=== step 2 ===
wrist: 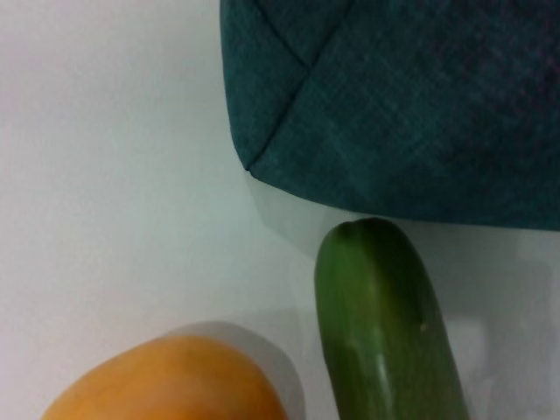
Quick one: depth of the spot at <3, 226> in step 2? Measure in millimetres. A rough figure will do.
203
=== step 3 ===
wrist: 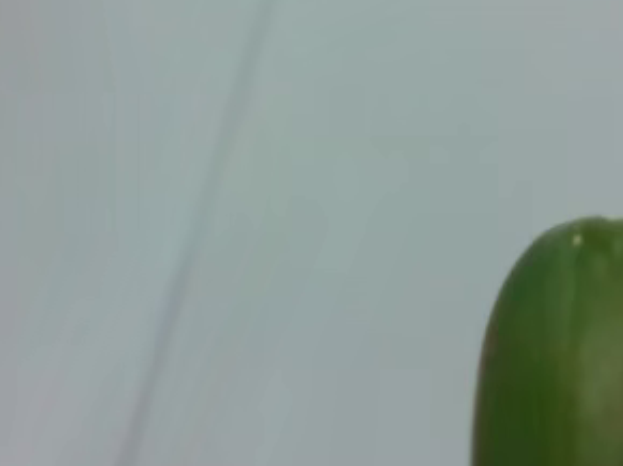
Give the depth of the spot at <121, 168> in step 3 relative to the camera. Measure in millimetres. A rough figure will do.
752
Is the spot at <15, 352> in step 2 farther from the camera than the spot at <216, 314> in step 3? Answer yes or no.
no
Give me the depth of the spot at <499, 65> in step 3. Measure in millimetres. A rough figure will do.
534
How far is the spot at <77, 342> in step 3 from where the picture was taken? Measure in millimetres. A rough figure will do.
755
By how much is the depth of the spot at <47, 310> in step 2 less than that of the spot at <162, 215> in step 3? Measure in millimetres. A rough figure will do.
510
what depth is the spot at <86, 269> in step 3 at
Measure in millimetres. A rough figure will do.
760
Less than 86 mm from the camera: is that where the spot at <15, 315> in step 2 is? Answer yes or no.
no
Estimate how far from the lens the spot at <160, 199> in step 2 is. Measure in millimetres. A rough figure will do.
213
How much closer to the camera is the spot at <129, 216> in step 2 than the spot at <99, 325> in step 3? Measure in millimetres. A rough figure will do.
529
